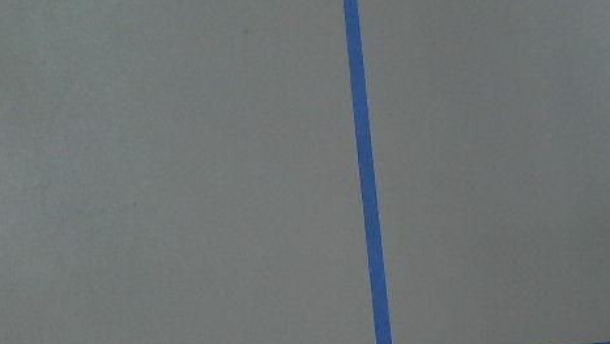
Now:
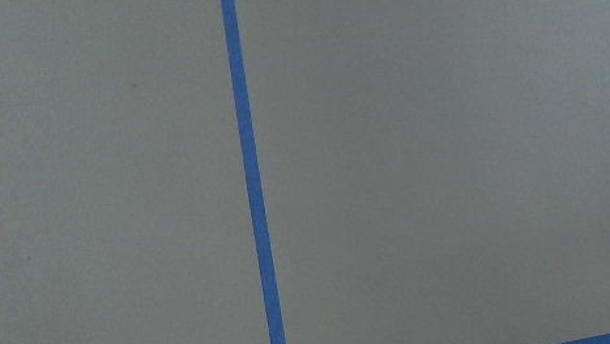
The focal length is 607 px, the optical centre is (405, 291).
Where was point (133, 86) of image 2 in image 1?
[246, 33]
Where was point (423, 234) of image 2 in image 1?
[539, 207]
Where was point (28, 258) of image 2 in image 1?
[133, 203]
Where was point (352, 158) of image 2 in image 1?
[467, 121]
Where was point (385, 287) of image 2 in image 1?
[496, 259]
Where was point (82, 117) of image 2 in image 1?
[193, 62]
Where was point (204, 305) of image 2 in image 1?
[307, 264]
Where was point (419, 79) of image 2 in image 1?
[544, 40]
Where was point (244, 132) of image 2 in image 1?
[357, 87]
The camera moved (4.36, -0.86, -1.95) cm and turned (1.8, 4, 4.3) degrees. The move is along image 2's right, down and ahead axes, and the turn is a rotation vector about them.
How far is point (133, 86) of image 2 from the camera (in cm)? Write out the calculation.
Same point in image 1: (246, 33)
Lens distortion: small
With the camera's turn undone = (246, 33) rotated by (-1.8, -4, -4.3) degrees = (184, 64)
Disparity in x = 184 - 133 = 51 px
Pixels from centre = 184 - 405 = -221 px
Depth = (focal length * move right - pixels from centre * move ahead) / disparity = (607 * 4.36 - (-221) * (-1.95)) / 51 = (2646.52 - 430.95) / 51 = 2215.57 / 51 = 43.4 cm
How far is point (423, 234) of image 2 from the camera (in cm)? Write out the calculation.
Same point in image 1: (539, 207)
Lens distortion: small
With the camera's turn undone = (539, 207) rotated by (-1.8, -4, -4.3) degrees = (489, 219)
Disparity in x = 489 - 423 = 66 px
Pixels from centre = 489 - 405 = 84 px
Depth = (focal length * move right - pixels from centre * move ahead) / disparity = (607 * 4.36 - 84 * (-1.95)) / 66 = (2646.52 - (-163.8)) / 66 = 2810.32 / 66 = 42.6 cm
